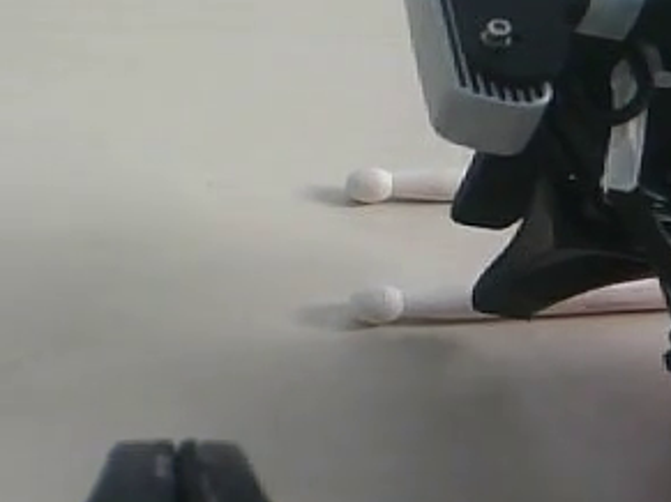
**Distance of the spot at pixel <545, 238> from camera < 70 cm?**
Yep

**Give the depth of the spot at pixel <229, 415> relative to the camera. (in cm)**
The spot at pixel <229, 415> appears at a camera distance of 37 cm.

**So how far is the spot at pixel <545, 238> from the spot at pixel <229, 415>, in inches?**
As the crow flies, the spot at pixel <545, 238> to the spot at pixel <229, 415> is 5 in.

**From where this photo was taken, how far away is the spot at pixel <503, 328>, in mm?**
The spot at pixel <503, 328> appears at a camera distance of 422 mm.

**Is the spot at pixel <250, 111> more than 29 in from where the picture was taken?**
Nope

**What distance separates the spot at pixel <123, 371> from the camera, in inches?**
The camera is separated from the spot at pixel <123, 371> by 15 in.

